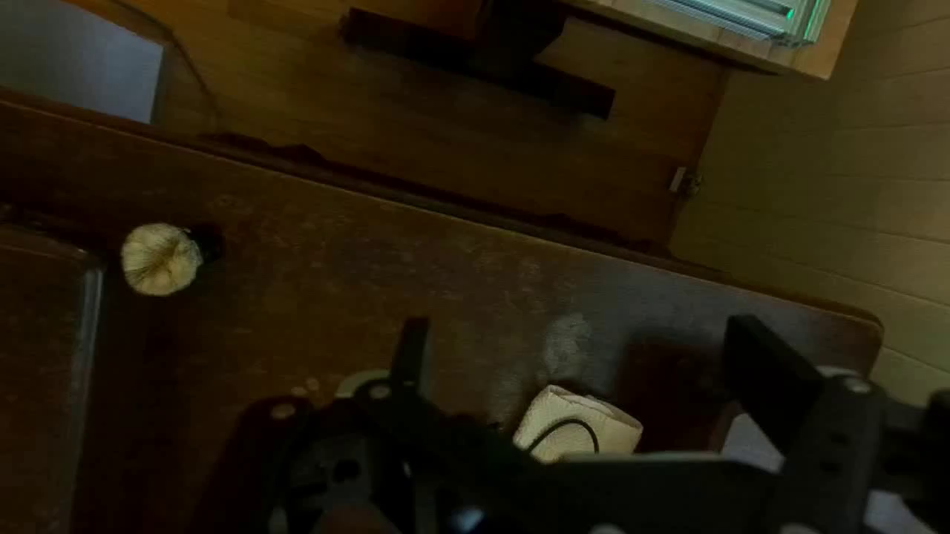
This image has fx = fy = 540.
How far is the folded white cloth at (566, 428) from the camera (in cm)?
59.6
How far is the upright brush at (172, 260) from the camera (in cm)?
41.9
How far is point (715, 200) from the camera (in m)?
1.417
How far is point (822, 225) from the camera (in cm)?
103.3
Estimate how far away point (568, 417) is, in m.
0.583
